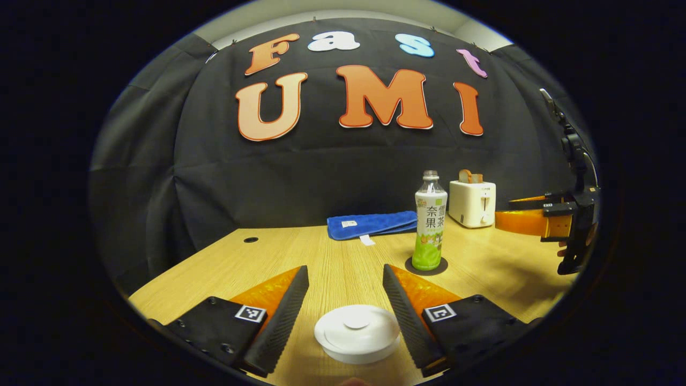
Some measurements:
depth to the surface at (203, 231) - 575 mm
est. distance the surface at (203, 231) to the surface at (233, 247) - 297 mm
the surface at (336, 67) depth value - 484 mm
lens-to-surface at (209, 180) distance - 547 mm
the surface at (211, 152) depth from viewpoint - 525 mm
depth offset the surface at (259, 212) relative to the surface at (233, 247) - 162 mm
